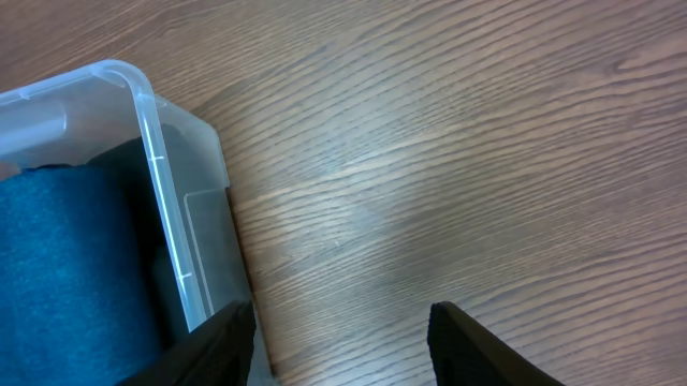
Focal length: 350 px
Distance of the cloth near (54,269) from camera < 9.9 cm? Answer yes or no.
No.
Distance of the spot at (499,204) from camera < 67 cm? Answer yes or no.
Yes.
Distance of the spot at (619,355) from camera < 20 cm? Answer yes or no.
No.
